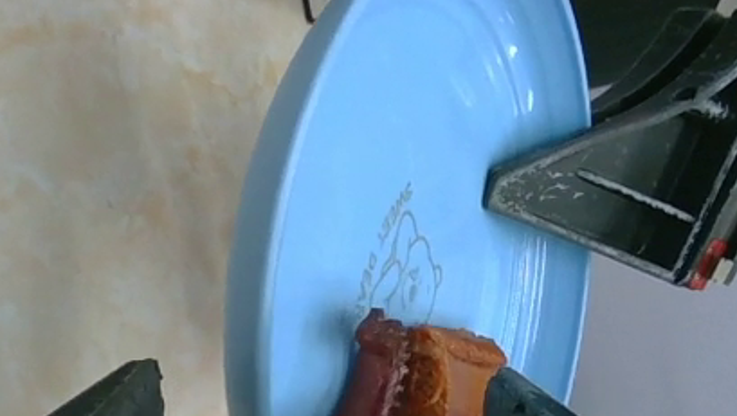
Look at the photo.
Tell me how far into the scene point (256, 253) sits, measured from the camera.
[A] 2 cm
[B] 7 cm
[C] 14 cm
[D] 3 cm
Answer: [C] 14 cm
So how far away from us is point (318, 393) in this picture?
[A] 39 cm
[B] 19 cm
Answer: [B] 19 cm
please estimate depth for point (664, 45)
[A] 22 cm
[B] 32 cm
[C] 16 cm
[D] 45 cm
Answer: [B] 32 cm
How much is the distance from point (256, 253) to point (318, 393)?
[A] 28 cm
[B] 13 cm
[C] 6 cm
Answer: [C] 6 cm
